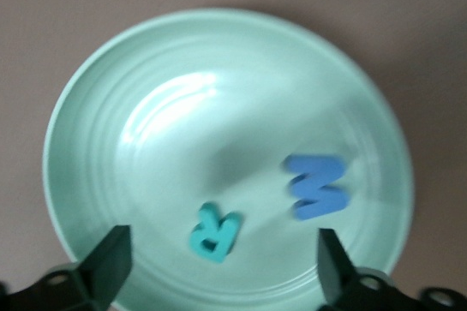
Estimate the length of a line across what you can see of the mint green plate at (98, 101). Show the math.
True size: about 19.5 cm
Edges: (42, 166), (410, 166)
Size in pixels = 410 - 42 = 368 px
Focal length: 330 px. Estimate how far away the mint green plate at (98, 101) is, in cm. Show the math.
Distance from the camera = focal length * true size / size in pixels = 330 * 19.5 / 368 = 17.5 cm
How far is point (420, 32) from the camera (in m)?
0.168
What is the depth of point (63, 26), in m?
0.192
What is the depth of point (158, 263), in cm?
22.0
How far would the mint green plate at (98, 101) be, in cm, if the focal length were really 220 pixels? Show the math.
Distance from the camera = focal length * true size / size in pixels = 220 * 19.5 / 368 = 11.7 cm
